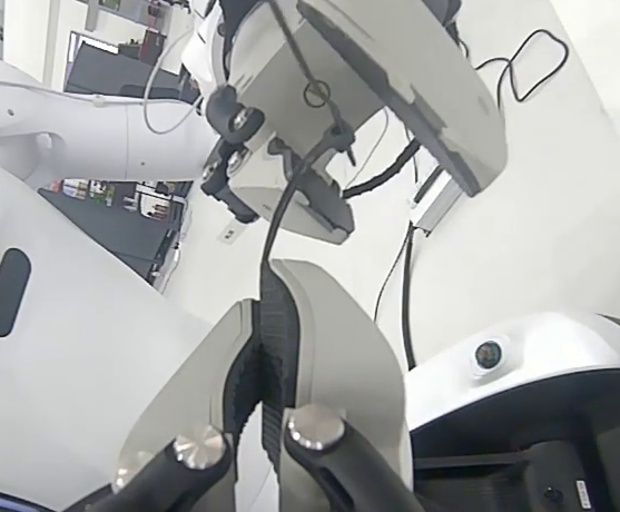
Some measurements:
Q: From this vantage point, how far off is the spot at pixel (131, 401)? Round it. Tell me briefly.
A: About 42 centimeters from the camera.
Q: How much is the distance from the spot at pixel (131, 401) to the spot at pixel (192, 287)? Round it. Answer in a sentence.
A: That's roughly 399 centimeters.
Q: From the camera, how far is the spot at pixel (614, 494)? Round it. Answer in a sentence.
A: It's 75 centimeters away.
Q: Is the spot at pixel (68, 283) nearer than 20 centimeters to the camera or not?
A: Nope.
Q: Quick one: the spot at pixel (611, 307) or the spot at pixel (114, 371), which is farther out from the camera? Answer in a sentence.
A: My answer is the spot at pixel (611, 307).
